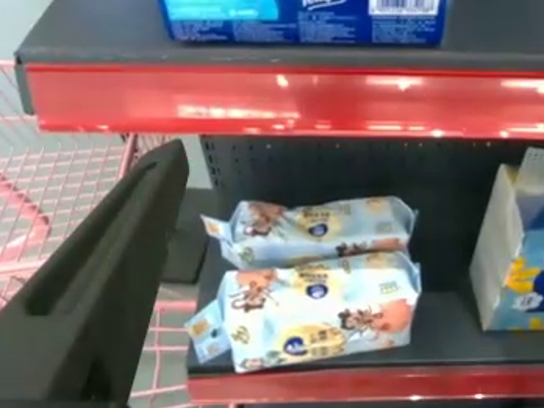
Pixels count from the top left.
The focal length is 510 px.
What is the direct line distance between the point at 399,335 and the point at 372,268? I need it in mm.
Approx. 85mm
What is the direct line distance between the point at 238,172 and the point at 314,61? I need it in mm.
Approx. 503mm
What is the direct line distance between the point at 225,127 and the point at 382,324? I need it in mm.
Approx. 336mm
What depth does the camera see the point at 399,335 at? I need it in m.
Approx. 0.57m
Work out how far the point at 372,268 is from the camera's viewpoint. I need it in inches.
Approx. 22in
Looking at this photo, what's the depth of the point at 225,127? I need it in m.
Approx. 0.31m
